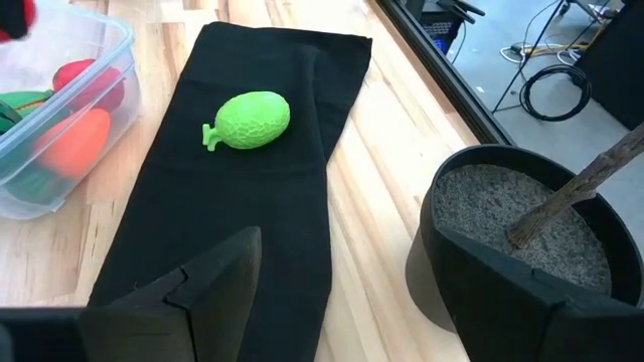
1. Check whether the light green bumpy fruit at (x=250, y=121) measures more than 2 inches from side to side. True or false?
True.
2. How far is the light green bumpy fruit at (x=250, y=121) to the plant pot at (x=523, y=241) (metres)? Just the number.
0.222
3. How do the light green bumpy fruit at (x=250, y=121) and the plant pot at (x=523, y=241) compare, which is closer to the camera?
plant pot
